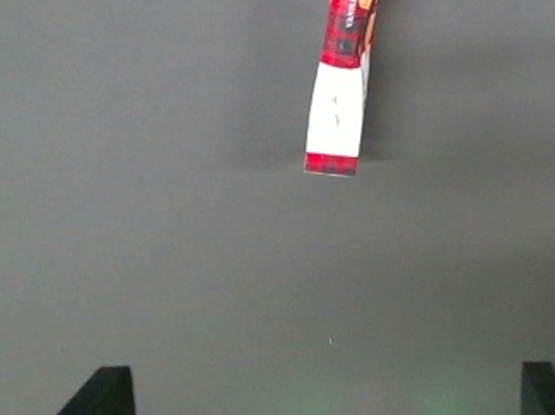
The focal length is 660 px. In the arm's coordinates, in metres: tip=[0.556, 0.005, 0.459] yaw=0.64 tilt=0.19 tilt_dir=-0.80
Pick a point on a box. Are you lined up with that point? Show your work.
Box: at (349, 31)
Where the gripper would land: (339, 64)
Offset right in the picture ≈ 0.009 m
Offset up in the picture ≈ 0.023 m
Picture right, in the arm's axes = (cos(yaw), sin(yaw)) = (cos(0.64), sin(0.64)) = (0.802, 0.597)
Picture up, in the arm's axes = (-sin(yaw), cos(yaw)) = (-0.597, 0.802)
Move = offset right × picture right + offset up × picture up = 0.009 × (0.802, 0.597) + 0.023 × (-0.597, 0.802) = (-0.007, 0.024) m
Goal = tip + move = (0.556, 0.005) + (-0.007, 0.024) = (0.549, 0.029) m
Distance to move = √((-0.007)² + 0.024²) = 0.025 m
Lined up (within 0.02 m)? 0.025 ≥ 0.02, so no
